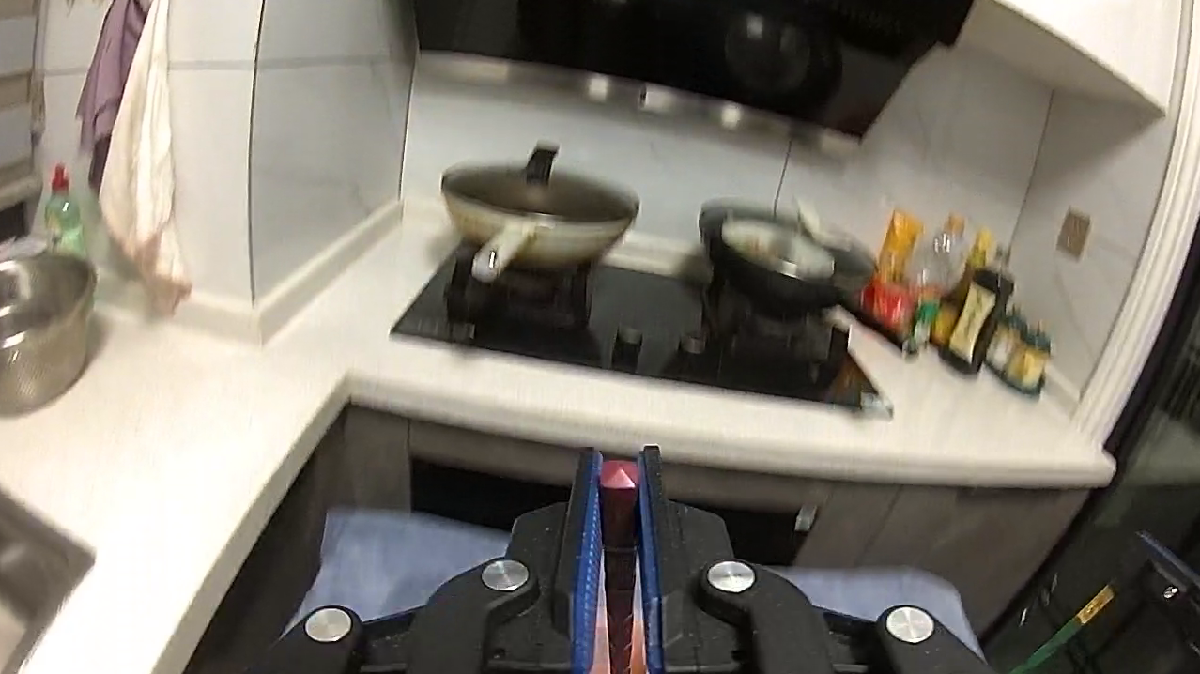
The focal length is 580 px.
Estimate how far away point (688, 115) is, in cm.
110.9
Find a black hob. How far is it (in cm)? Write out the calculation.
Location: (598, 332)
Edges: (425, 287), (851, 357)
Size in the image = sqrt((851 - 425)^2 + (357 - 287)^2) = 432 px
Real size: about 71.8 cm
Distance from the camera = focal length * real size / size in the image = 580 * 71.8 / 432 = 96.4 cm
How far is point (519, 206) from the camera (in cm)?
84.0
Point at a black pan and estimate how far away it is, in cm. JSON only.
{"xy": [781, 294], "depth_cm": 87.4}
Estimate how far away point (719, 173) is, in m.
1.16
